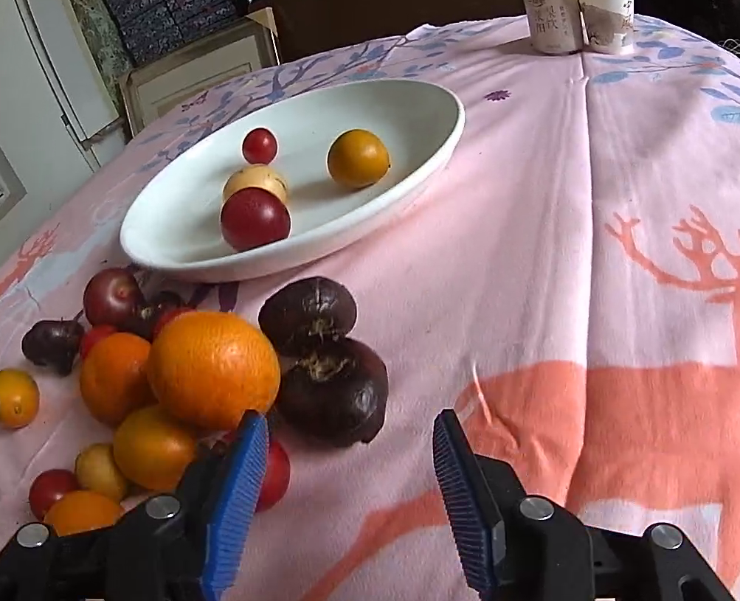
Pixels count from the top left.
Is the surface at (499, 425) at less than 30 cm from the camera? Reply YES or NO. YES.
Distance of the surface at (109, 55) from the lens? (in cm) Round it. Leave out the unit. 135
Pick the farther one: the surface at (634, 443) or the surface at (203, 27). surface at (203, 27)
From where the camera stands, is the surface at (257, 588) or the surface at (703, 332) closer? surface at (257, 588)
